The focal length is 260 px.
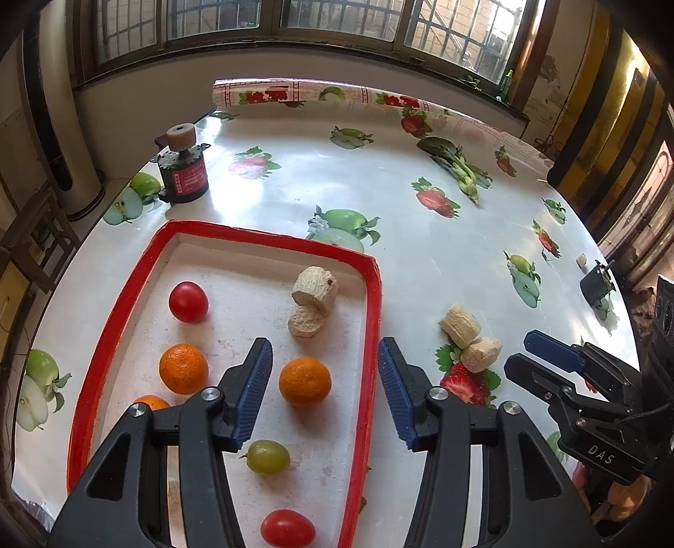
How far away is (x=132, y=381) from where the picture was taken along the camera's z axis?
15.3 cm

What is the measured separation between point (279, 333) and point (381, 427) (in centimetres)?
10.9

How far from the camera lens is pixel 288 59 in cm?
87.3

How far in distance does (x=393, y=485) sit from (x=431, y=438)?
0.131 m

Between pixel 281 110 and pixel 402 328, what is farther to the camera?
pixel 281 110

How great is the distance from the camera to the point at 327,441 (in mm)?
156

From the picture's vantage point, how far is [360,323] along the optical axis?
21.4 centimetres

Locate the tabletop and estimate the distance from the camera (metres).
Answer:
(421, 261), 0.266 metres

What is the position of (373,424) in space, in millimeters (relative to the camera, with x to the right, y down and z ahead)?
(37, 110, 168)

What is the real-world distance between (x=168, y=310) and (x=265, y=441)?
136 mm

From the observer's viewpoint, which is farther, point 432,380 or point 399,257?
point 399,257

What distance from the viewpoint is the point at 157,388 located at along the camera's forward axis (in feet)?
0.511

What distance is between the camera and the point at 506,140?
45.6 cm

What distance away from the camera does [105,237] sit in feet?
0.699

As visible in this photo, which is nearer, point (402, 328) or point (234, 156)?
point (402, 328)

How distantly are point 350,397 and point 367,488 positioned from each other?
74mm

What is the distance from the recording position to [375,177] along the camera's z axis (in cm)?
34.8

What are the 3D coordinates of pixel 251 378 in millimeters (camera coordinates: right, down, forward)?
(-26, 37, 88)
